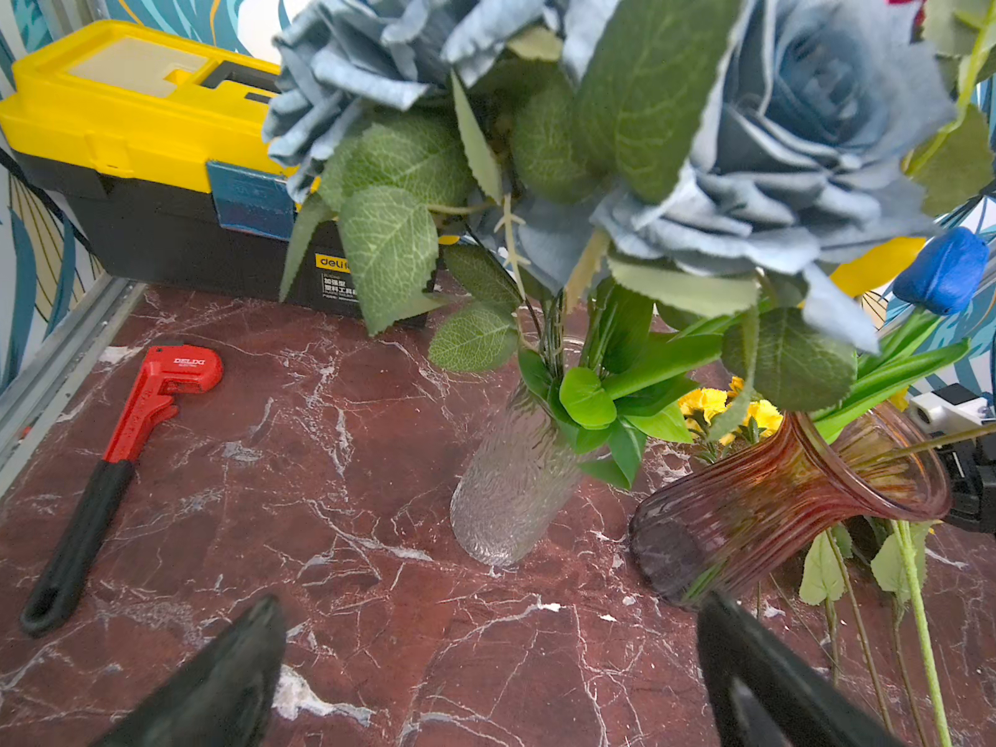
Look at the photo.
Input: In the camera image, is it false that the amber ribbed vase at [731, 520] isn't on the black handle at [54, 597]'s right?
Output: Yes
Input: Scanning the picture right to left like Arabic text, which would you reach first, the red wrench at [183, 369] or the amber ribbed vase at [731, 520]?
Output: The amber ribbed vase
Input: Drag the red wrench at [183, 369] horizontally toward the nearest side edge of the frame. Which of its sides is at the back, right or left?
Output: Right
